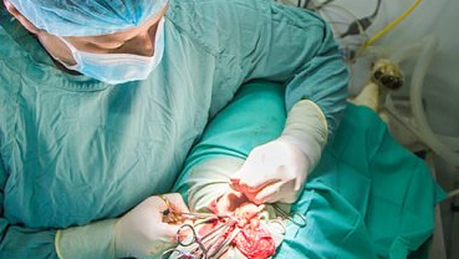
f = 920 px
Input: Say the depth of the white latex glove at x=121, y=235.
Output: 119.9cm
